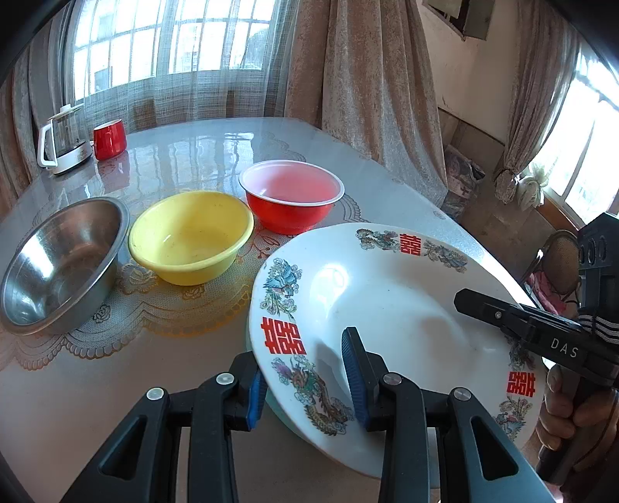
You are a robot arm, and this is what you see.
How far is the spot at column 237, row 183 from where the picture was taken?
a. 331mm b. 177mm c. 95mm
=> a
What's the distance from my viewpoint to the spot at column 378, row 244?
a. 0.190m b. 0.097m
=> a
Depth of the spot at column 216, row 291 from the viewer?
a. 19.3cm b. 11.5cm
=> a
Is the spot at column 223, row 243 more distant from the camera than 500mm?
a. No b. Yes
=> a
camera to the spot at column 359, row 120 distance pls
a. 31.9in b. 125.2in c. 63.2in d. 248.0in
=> a
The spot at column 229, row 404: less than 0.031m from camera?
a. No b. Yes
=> a
